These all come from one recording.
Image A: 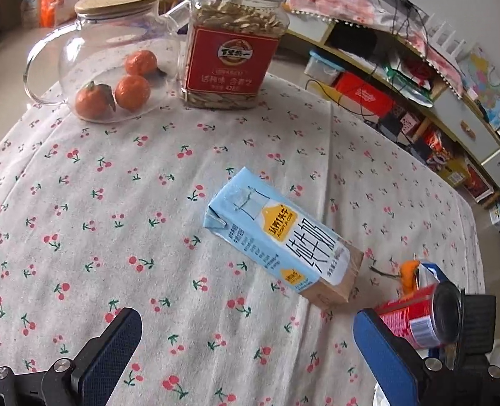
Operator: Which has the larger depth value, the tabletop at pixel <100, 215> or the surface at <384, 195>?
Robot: surface at <384, 195>
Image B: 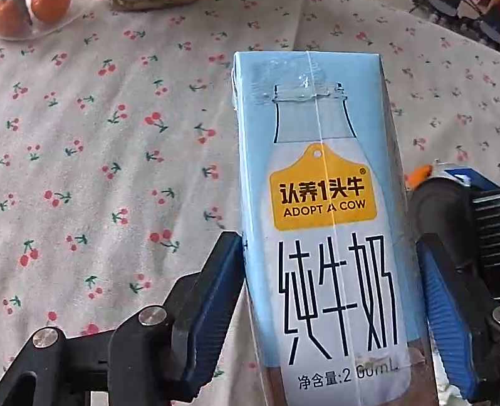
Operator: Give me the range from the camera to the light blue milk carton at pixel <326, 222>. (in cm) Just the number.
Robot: 9.1
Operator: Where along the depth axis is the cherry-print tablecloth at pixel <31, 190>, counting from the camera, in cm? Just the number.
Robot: 22.9
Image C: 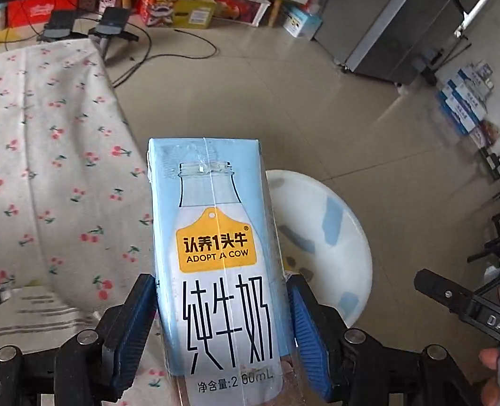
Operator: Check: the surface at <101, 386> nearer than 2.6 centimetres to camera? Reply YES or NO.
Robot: NO
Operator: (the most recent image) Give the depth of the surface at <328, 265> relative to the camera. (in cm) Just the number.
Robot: 37.4
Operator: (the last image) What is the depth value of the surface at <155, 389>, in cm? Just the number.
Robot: 15.8
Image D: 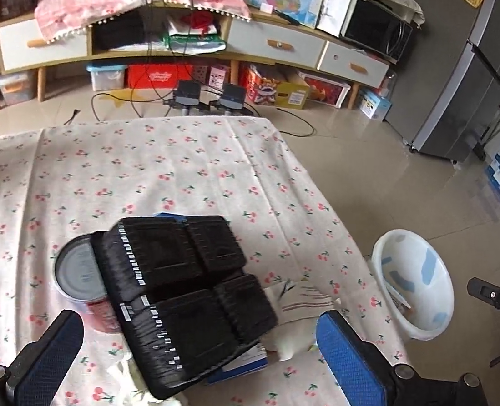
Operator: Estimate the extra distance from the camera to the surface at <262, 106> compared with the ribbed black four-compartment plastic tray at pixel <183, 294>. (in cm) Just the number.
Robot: 111.1
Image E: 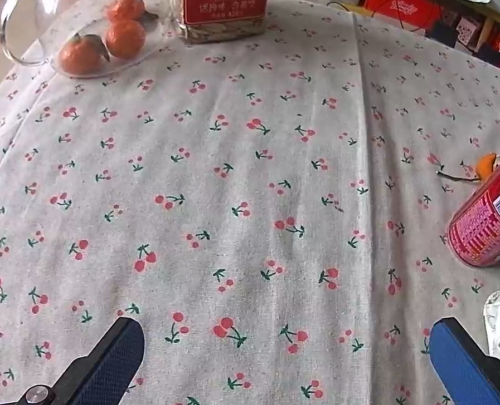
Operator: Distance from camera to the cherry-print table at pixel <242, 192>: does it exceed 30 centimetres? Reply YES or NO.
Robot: NO
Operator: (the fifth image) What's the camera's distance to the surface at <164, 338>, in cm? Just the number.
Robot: 17.3
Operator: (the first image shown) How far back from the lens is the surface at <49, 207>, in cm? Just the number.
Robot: 16.6
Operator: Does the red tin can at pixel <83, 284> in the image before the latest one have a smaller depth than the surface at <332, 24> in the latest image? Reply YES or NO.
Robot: YES
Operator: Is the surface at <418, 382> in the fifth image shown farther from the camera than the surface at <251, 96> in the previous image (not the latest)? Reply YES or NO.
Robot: NO
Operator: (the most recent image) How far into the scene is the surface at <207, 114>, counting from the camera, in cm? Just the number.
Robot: 25.7
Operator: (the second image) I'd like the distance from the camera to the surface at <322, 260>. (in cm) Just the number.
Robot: 9.0
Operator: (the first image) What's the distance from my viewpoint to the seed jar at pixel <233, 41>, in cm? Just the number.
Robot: 20.2
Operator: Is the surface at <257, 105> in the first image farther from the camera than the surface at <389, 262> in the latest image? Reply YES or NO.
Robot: YES
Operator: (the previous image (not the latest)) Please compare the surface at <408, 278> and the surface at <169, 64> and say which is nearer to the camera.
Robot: surface at <408, 278>
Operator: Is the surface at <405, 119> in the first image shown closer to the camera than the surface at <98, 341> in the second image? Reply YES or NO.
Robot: NO
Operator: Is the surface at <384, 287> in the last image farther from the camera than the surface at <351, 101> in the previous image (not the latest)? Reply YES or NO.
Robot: NO
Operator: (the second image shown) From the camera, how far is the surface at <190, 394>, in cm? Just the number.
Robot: 7.2
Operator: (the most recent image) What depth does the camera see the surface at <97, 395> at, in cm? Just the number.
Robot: 7.4
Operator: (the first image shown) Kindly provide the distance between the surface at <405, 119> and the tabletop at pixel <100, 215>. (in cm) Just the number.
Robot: 135.7
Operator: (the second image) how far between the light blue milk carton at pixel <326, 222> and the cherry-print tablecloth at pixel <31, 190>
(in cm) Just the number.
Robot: 21.5
